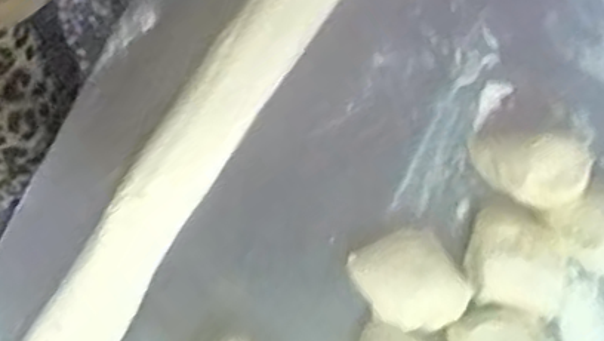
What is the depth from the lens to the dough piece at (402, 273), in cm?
42.9
